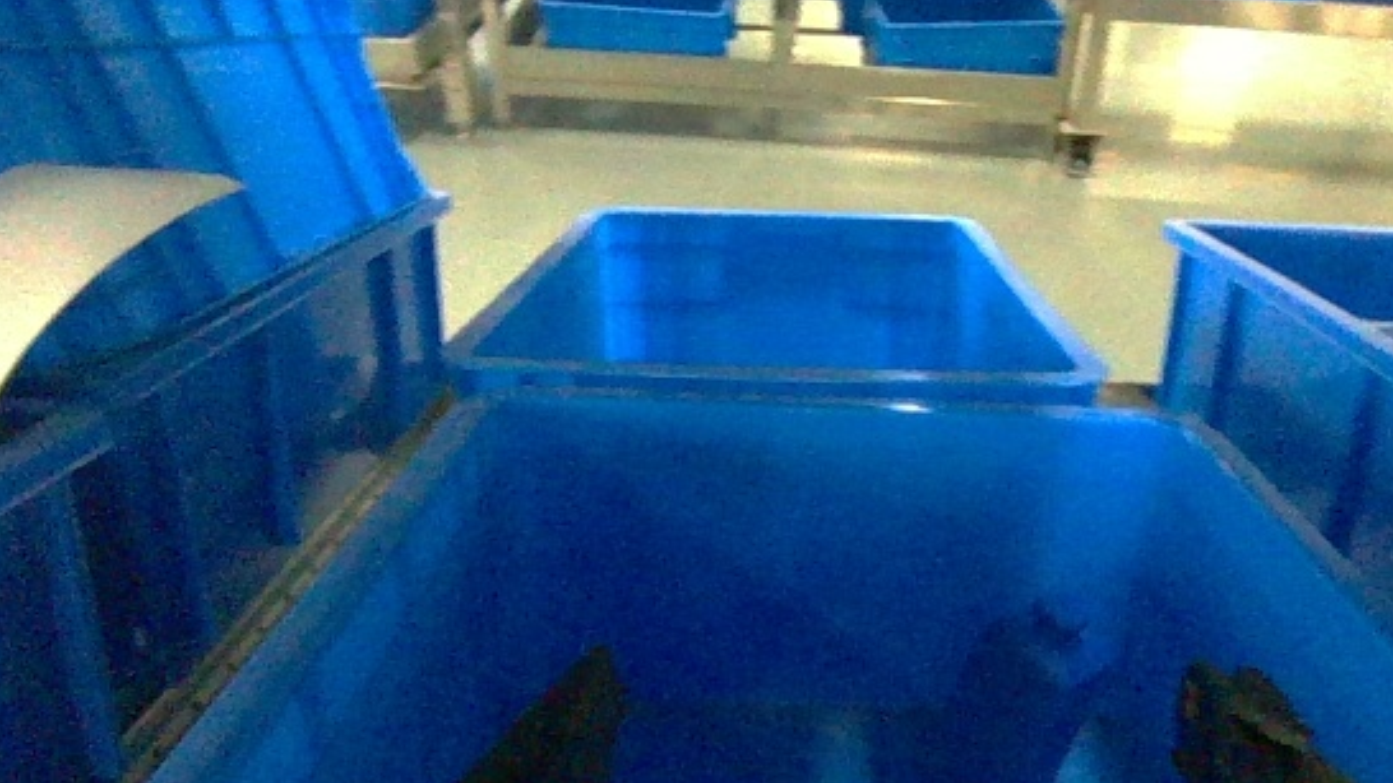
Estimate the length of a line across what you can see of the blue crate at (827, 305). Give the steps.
Physical size ≈ 31.8 cm
Edge pixels: (497, 299), (1050, 310)
Apparent size = sqrt((1050 - 497)^2 + (310 - 299)^2) = 553 px
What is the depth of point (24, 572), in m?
0.38
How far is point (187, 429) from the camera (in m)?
0.50
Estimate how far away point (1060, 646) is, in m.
0.42
